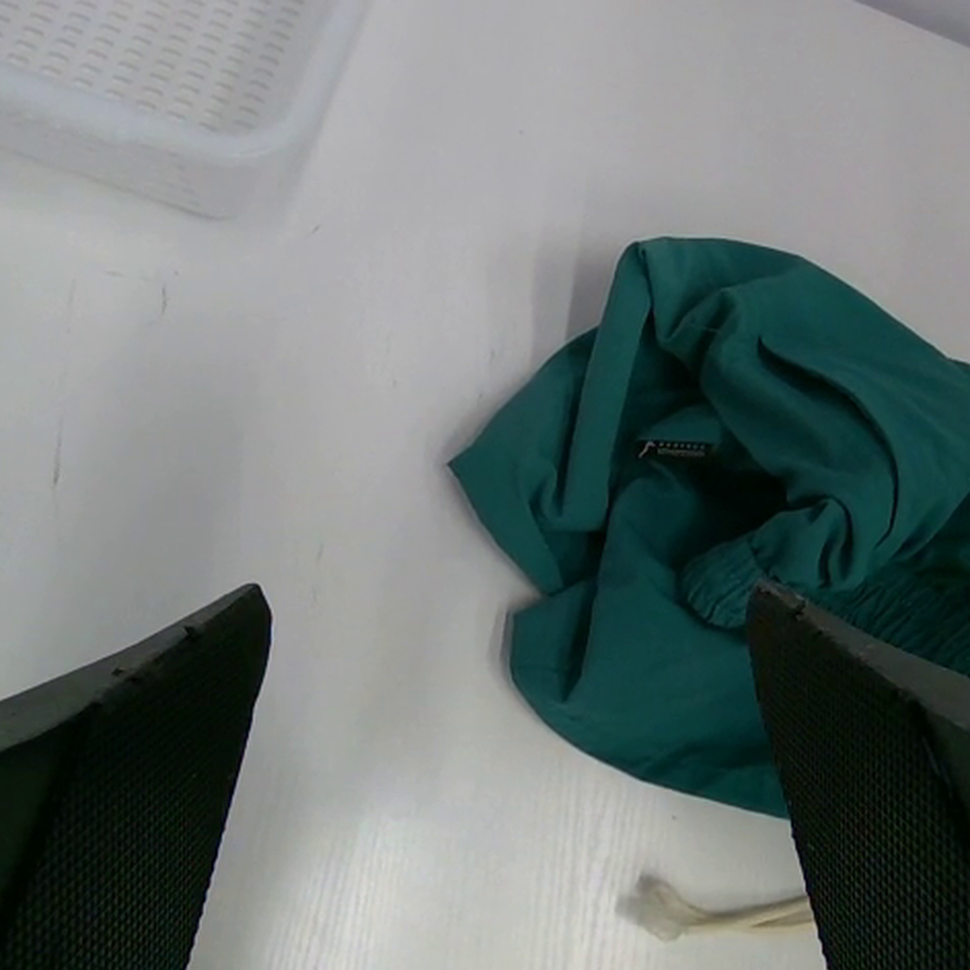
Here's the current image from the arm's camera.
### In this wrist-cam shot, is the basket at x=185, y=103 on the left or the right side of the fingers?
Left.

### The cream drawstring is how far from the camera (cm)?
Roughly 38.7 centimetres.

### Left or right: which way must the jaws travel to line up with the cream drawstring?
Right.

### Would the hand remain short of the basket following a 20 centimetres forward move along its axis?
Yes.

